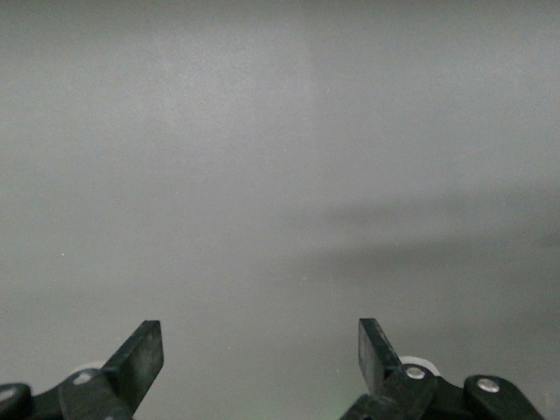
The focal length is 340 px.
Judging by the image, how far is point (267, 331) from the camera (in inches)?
22.67

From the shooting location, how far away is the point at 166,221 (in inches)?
21.14

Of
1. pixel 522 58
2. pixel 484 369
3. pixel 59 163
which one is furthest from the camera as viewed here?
pixel 484 369

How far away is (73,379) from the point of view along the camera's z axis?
0.341 feet

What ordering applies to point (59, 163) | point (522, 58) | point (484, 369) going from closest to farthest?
point (522, 58) < point (59, 163) < point (484, 369)

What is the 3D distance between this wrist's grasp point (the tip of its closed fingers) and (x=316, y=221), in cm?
37.5

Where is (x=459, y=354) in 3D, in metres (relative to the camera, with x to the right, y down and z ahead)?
(0.303, 0.242, 0.576)

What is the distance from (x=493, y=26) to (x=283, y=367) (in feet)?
2.019

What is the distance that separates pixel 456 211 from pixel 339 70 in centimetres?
27.8

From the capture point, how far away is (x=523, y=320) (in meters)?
0.559

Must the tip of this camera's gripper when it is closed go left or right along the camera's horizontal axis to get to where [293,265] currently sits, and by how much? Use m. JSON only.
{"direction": "right", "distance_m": 0.028}

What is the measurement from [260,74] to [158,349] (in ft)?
1.394

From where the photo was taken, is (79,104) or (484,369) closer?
(79,104)

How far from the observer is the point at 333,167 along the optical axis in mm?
511

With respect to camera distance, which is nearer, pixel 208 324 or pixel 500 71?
pixel 500 71

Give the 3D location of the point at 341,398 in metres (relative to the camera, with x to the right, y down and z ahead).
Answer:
(0.105, 0.330, 0.602)

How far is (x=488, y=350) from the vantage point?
1.879 ft

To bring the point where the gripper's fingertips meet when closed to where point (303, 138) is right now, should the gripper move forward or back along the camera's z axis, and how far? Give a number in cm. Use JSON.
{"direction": "forward", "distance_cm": 33.9}

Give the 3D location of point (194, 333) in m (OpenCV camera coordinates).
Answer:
(-0.151, 0.206, 0.581)

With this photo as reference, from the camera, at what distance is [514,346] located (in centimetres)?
57.0

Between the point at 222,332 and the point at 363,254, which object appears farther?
the point at 222,332

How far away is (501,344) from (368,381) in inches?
22.54

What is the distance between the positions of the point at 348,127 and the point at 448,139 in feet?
0.488

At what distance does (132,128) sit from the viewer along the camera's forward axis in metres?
0.506

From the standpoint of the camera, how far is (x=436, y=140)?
19.63 inches

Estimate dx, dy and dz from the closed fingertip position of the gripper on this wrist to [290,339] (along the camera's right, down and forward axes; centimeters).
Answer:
(2.3, 15.3, 41.4)

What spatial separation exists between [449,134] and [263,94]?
0.913ft
